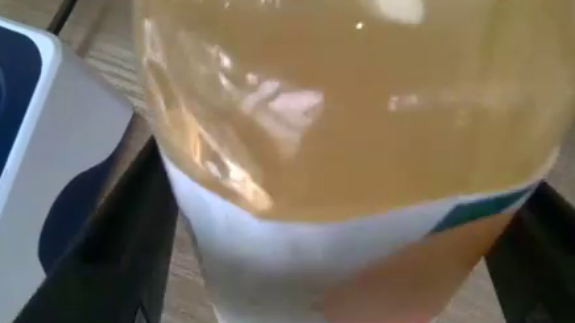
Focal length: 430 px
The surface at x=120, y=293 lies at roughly 7.6 cm from the camera.
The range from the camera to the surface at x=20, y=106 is 12.7 cm.
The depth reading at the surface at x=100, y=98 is 15.4 cm.
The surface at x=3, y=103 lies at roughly 12.7 cm from the camera.
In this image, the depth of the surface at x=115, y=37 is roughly 20.0 cm.
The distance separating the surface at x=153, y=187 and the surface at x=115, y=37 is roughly 13.1 cm.
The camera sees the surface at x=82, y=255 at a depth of 8.2 cm.
